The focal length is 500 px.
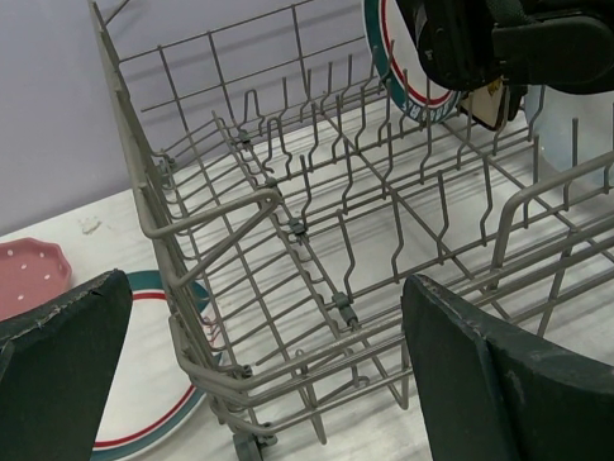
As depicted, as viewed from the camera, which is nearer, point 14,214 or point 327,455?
point 327,455

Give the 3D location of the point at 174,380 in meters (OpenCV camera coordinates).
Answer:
(-0.116, 0.131, 0.429)

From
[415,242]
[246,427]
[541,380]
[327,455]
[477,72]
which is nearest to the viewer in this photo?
[541,380]

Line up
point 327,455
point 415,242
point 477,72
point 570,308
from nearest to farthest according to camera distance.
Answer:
point 477,72, point 327,455, point 570,308, point 415,242

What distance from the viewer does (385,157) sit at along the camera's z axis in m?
0.587

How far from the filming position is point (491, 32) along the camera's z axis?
10.35 inches

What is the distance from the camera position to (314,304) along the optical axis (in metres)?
0.463

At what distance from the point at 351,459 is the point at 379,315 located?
126mm

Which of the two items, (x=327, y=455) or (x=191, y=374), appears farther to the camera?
(x=327, y=455)

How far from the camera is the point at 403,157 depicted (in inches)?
23.39

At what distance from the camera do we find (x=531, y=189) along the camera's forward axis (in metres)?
0.246

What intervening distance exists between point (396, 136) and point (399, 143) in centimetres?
1.3

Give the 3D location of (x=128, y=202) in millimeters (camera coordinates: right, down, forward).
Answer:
(-233, -37, 638)

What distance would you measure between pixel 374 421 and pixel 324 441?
0.041 metres

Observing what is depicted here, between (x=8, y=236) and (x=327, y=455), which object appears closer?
(x=327, y=455)

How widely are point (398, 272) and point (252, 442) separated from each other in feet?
0.677

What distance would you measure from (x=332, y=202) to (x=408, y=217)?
8.6cm

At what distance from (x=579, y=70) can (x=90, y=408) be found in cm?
25.5

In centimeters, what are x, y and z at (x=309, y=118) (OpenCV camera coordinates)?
(0.3, -15.4, 68.3)

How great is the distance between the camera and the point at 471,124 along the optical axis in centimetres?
59.5

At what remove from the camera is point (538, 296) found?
0.438 meters

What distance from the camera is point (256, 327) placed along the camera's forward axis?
0.453 m

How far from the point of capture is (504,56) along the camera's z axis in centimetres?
26.6
